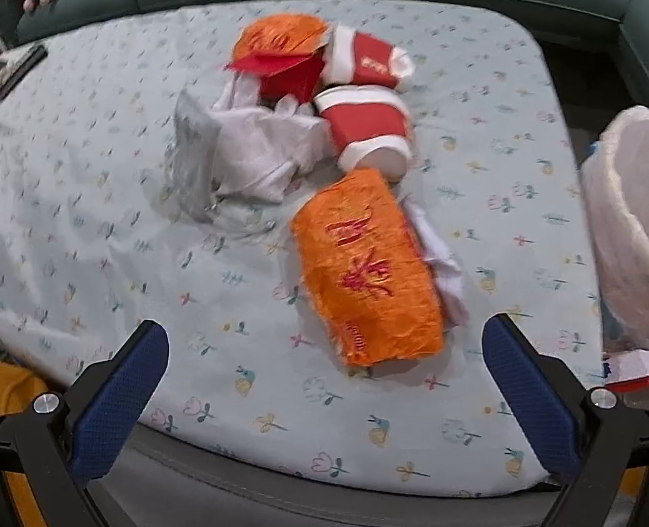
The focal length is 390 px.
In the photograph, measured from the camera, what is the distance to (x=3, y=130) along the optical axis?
1.503 feet

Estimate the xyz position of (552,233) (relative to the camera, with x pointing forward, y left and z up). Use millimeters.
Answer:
(283, -192, 19)

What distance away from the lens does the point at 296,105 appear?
34.1 centimetres

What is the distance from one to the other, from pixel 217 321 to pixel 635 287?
1.160 feet

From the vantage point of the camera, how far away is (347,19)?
0.455m

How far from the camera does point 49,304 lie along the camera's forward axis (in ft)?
0.996

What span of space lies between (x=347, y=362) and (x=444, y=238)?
12.4 cm

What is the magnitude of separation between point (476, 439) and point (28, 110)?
2.445 ft

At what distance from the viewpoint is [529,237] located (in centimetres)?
28.4

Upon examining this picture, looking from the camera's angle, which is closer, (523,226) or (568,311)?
(568,311)

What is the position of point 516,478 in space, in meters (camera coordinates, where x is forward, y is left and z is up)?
(0.210, -0.129, -0.153)

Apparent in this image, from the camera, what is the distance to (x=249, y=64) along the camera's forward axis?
34.2 cm

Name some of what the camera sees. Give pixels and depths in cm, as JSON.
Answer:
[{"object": "orange wrapper", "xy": [371, 270], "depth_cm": 24.6}, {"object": "flowered tablecloth", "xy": [71, 201], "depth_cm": 35.9}]

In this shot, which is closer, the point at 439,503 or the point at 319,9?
the point at 439,503

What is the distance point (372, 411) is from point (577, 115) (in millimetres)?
1093

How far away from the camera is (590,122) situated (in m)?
0.877

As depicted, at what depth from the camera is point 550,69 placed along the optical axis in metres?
0.978

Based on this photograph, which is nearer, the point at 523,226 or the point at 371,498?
the point at 371,498
